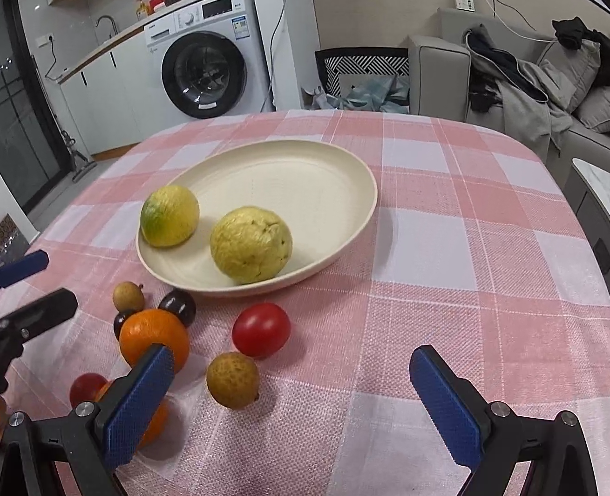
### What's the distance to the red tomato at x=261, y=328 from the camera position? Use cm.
13.5 centimeters

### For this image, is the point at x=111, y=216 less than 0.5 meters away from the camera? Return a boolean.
true

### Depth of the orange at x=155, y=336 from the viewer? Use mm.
126 millimeters

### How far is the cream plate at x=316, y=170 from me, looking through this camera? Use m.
0.265 meters

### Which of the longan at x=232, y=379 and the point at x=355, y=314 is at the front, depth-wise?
the longan at x=232, y=379

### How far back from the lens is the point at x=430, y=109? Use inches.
33.7 inches

